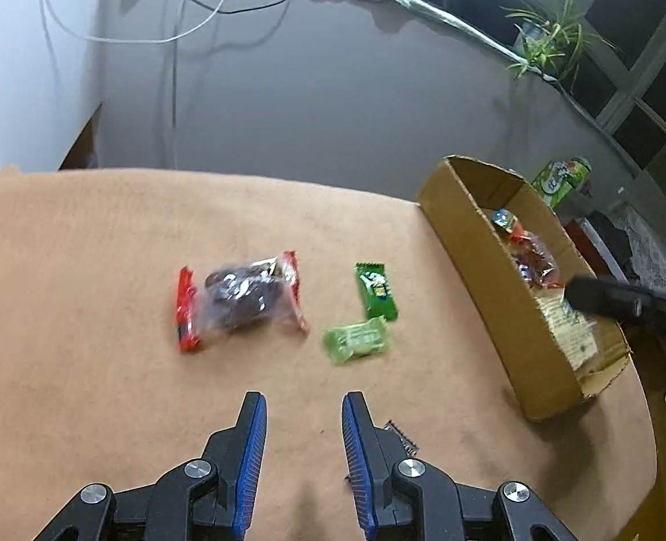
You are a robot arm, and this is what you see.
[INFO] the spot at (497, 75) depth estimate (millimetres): 628
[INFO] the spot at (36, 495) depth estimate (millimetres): 98
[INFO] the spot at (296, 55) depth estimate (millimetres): 557
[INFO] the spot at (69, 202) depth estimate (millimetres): 212
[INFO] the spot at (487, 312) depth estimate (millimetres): 286
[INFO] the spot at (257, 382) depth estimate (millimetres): 188
